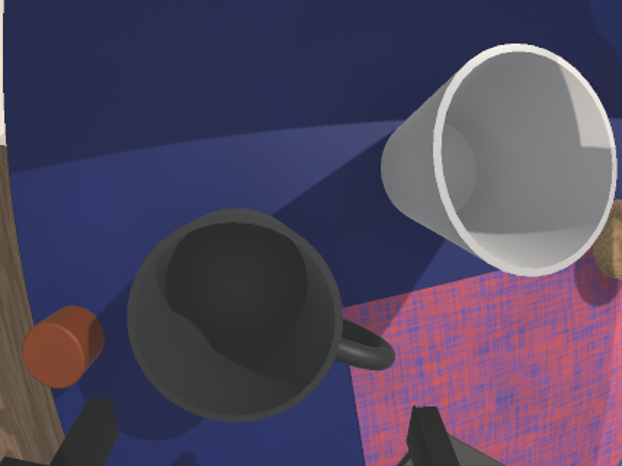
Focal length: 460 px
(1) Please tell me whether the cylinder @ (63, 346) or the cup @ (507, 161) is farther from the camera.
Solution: The cup
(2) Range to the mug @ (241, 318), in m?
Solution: 0.236 m
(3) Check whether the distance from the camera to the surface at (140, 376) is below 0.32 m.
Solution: Yes
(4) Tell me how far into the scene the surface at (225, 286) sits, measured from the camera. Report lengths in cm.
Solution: 23.3 cm
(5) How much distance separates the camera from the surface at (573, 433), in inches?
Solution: 11.2 in
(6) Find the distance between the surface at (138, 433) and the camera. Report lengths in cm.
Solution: 23.7 cm
